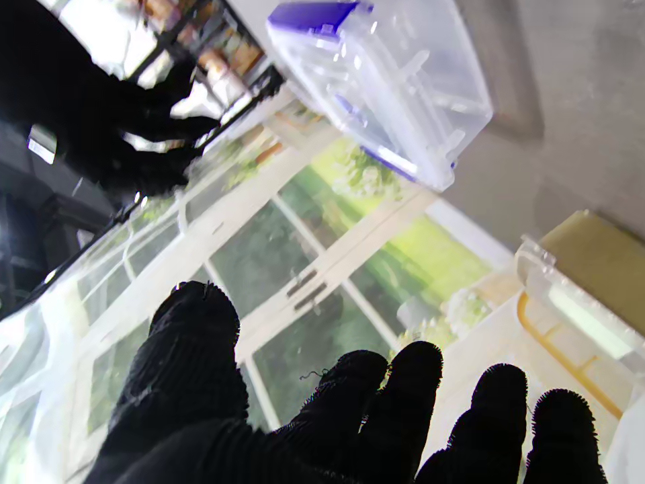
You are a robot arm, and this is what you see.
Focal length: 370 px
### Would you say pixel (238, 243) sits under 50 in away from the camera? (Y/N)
Y

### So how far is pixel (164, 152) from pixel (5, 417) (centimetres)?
86.2 cm

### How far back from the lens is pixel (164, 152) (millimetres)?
282 mm

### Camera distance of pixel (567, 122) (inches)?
8.8 in

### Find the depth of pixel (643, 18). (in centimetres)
14.1 cm

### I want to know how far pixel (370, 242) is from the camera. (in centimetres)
63.4 cm

